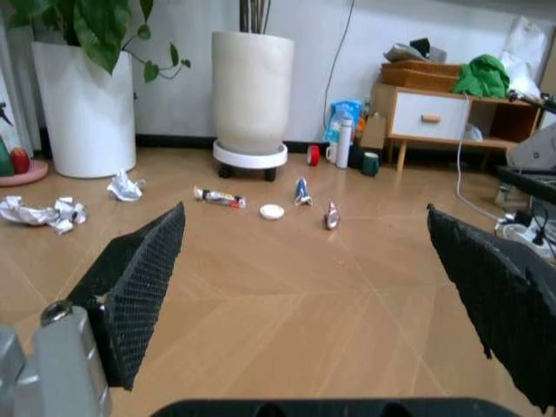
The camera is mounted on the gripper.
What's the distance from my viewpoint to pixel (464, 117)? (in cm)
Approximately 162 centimetres.
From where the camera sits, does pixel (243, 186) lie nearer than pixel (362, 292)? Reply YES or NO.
NO.
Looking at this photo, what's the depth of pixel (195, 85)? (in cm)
Approximately 165 centimetres.
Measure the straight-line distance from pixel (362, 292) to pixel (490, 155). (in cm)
Approximately 187 centimetres.
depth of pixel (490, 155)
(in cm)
Approximately 200 centimetres.
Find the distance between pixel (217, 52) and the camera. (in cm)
Approximately 123 centimetres.
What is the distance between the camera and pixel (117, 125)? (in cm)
Approximately 123 centimetres.
